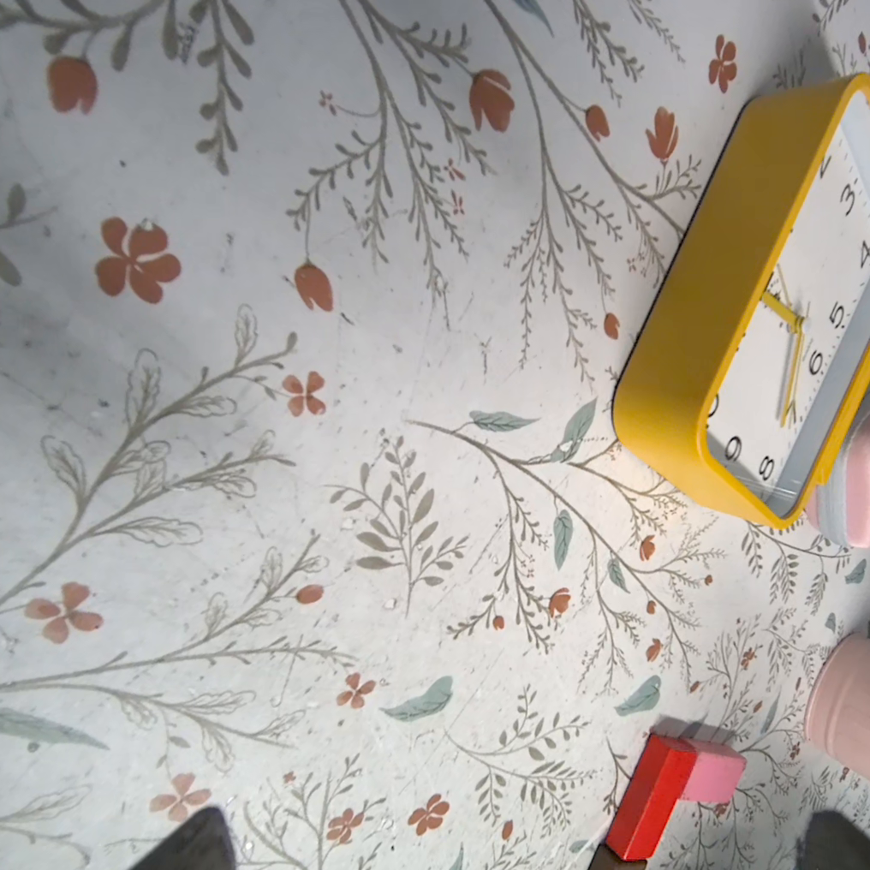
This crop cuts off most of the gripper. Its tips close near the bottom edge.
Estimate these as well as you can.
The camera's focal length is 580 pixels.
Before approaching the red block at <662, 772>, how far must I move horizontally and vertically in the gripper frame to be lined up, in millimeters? right 72 millimeters; down 154 millimeters
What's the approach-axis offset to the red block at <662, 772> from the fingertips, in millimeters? roughly 144 millimeters
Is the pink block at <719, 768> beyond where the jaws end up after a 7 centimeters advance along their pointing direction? yes
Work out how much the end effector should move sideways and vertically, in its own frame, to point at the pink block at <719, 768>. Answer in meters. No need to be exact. right 0.11 meters; down 0.18 meters
